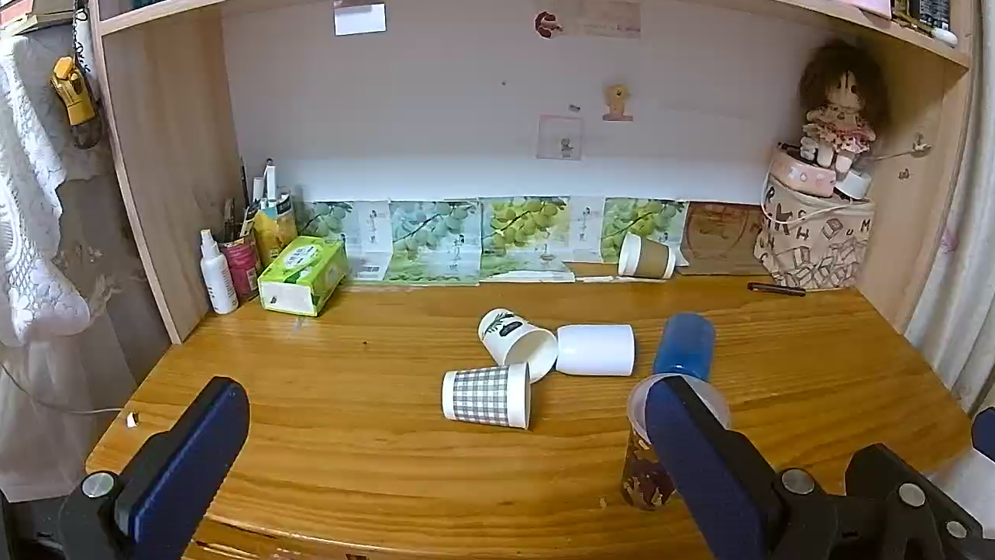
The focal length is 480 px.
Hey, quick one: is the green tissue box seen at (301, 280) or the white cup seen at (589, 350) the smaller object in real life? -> The white cup.
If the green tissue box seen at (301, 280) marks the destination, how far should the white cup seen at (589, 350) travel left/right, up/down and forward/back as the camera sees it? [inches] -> Left: 14.1 inches; up: 2.6 inches; forward: 5.4 inches.
